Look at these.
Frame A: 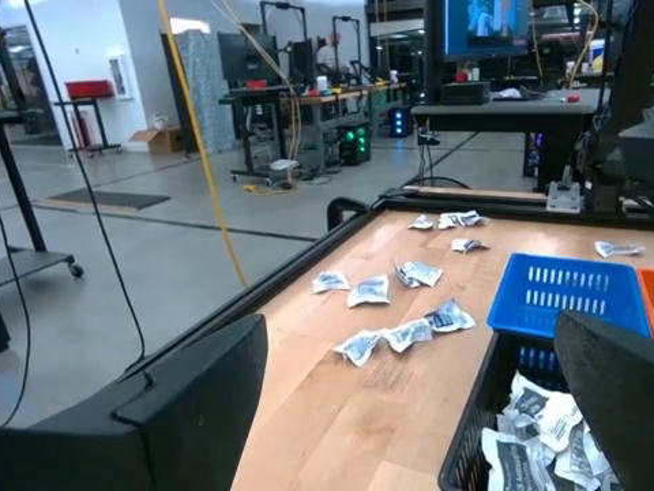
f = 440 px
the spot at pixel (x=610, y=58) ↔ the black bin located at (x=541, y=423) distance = 53.0 cm
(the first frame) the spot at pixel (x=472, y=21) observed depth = 106.1 cm
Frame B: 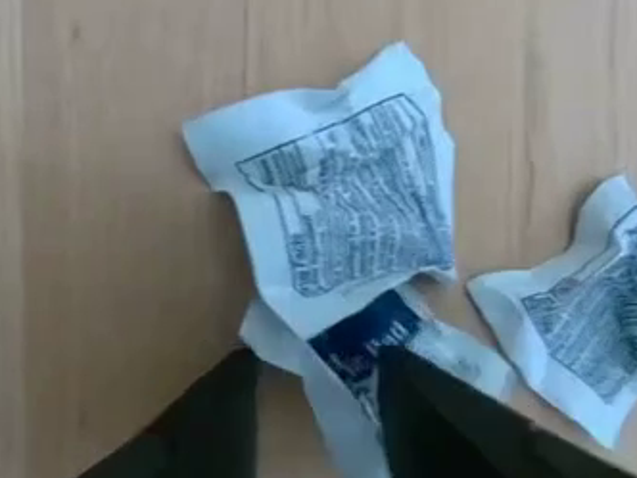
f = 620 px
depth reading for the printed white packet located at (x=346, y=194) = 10.8 cm
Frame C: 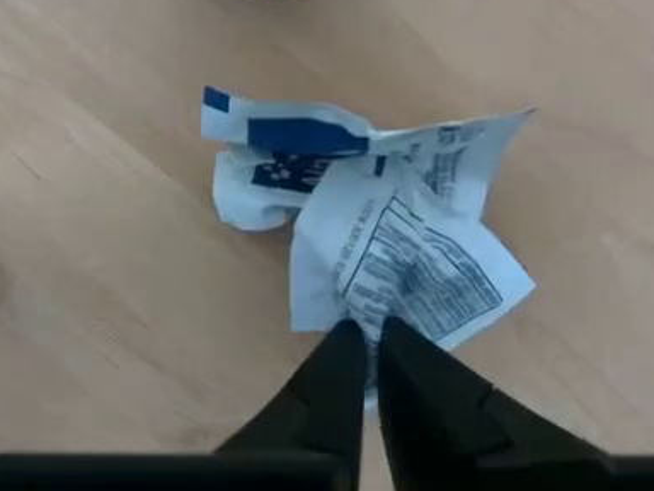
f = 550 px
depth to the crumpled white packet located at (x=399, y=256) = 10.6 cm
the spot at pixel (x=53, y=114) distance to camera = 9.7 cm
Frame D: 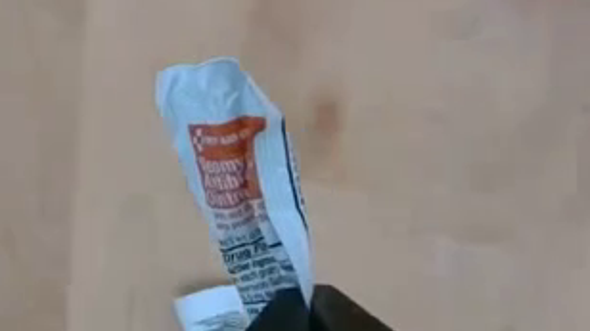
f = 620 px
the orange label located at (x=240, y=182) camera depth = 10.2 cm
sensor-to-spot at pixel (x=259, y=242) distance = 10.4 cm
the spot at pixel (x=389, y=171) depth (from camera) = 18.6 cm
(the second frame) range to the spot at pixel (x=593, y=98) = 13.5 cm
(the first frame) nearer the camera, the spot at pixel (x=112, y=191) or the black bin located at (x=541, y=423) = the black bin located at (x=541, y=423)
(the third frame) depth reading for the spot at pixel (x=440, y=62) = 10.0 cm
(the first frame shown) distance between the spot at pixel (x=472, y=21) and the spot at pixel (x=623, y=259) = 77.1 cm
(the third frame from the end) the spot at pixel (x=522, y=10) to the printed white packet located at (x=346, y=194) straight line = 5.5 cm
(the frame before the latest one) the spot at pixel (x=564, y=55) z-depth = 10.2 cm
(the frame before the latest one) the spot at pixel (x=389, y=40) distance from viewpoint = 9.8 cm
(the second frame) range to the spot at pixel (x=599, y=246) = 13.3 cm
